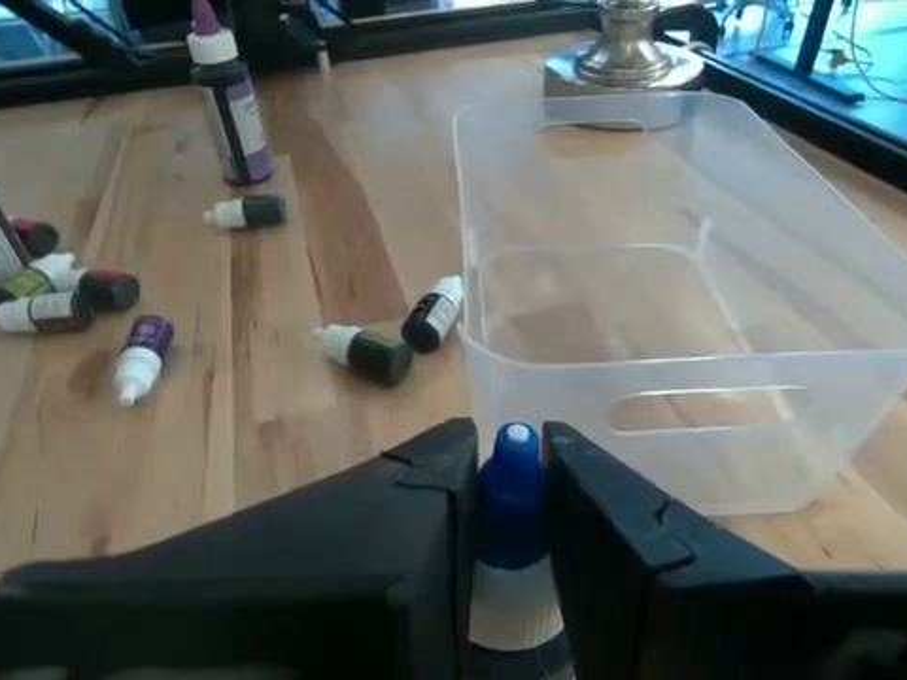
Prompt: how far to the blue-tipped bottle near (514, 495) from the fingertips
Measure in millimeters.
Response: 19 millimeters from the fingertips.

